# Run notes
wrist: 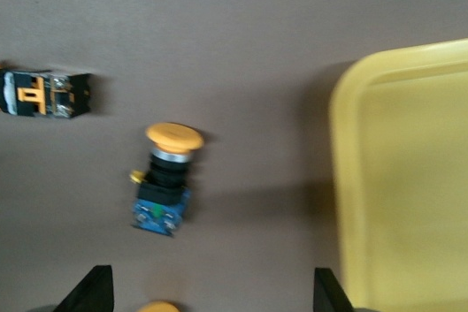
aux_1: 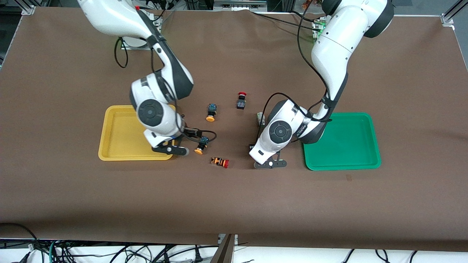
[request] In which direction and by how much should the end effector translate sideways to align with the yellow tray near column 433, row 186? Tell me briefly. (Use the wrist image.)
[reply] It comes to 16.0cm to the right.
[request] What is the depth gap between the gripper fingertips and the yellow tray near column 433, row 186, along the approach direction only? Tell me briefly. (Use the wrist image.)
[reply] Approx. 10.0cm.
